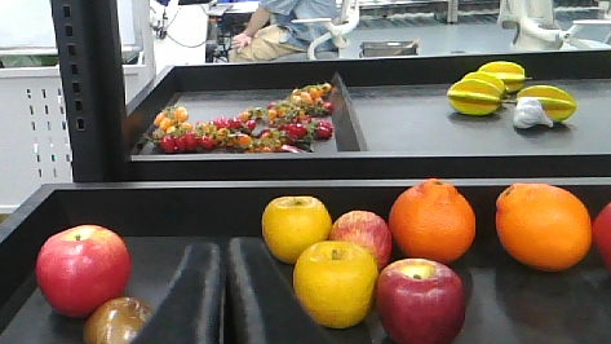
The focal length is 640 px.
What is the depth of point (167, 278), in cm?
73.9
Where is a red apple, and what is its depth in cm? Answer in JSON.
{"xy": [84, 261], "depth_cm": 63.4}
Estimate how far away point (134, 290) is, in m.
0.72
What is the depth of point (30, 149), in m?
2.07
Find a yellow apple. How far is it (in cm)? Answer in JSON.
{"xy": [336, 273], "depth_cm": 61.0}
